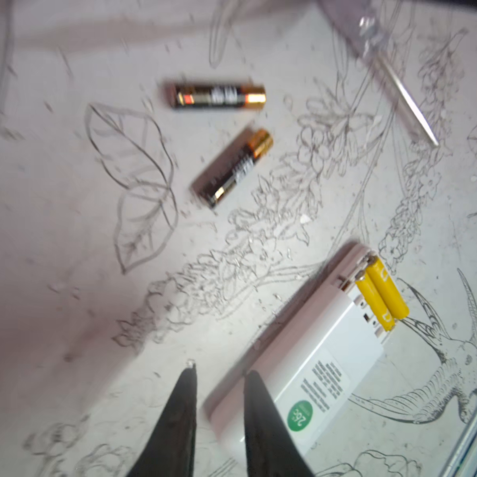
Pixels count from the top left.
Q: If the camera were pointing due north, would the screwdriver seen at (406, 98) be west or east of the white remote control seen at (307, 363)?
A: East.
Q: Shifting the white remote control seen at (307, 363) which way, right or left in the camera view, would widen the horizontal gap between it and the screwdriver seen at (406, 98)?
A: Left.
